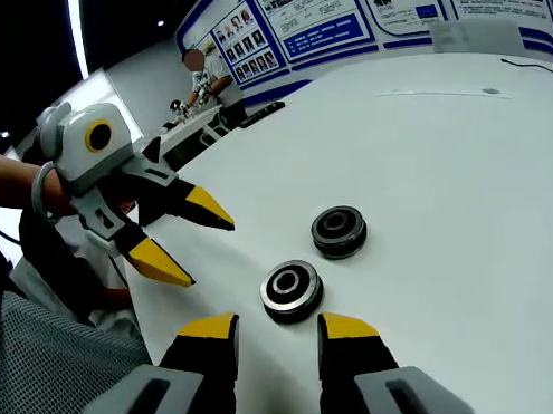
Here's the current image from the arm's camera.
When the spot at pixel (257, 391) and the spot at pixel (402, 45) are compared by camera distance, the farther is the spot at pixel (402, 45).
The actual distance between the spot at pixel (402, 45) and the spot at pixel (218, 325) is close to 234.5 centimeters.
Of the spot at pixel (288, 16) and the spot at pixel (333, 145), the shallower in depth is the spot at pixel (333, 145).
The spot at pixel (474, 241) sits 12.3 centimeters from the camera.
The camera depth at the spot at pixel (218, 325) is 9.1 centimeters.
